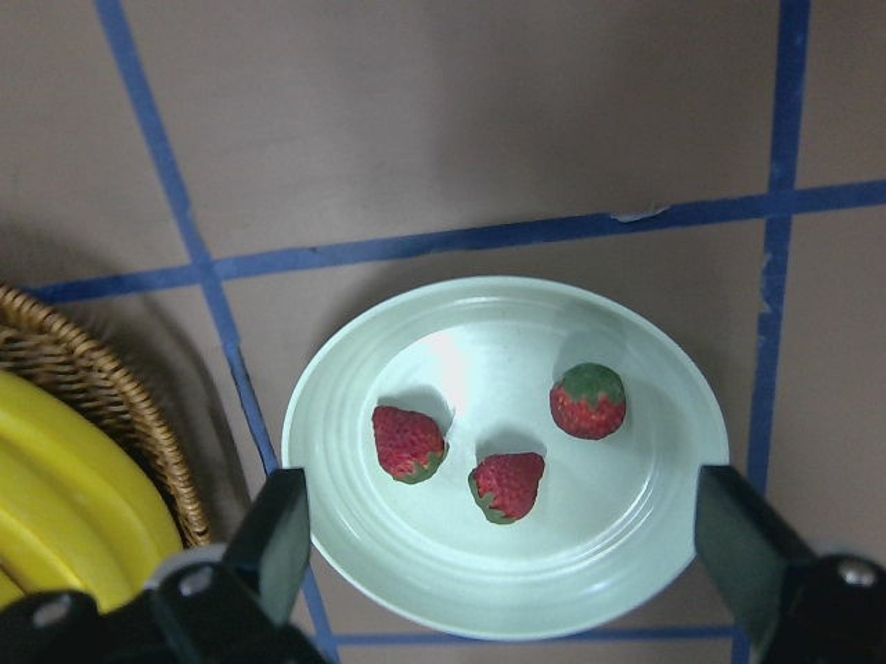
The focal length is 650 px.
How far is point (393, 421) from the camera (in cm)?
28.9
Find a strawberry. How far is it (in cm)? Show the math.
Location: (589, 404)
Opposite edges: (550, 401), (626, 401)
Size in the image = 626 - 550 = 76 px
True size: about 3.1 cm
Depth = focal length * true size / size in the image = 650 * 3.1 / 76 = 26.5 cm
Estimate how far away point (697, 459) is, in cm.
28.7
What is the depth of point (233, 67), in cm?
24.3
